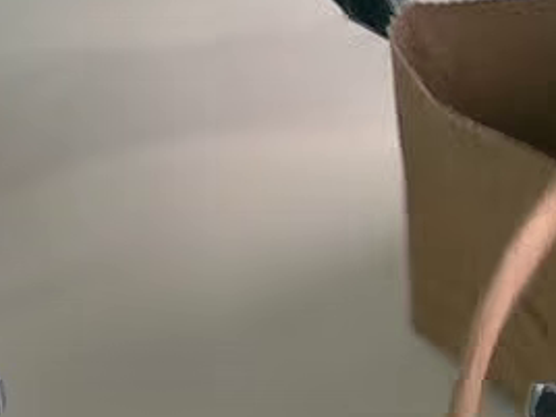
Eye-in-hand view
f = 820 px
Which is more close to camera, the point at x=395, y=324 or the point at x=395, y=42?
The point at x=395, y=42.
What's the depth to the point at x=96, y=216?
Approximately 320 mm.
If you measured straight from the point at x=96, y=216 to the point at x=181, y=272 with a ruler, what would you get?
Approximately 48 mm.
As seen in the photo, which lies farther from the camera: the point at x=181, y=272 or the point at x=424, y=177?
The point at x=181, y=272.
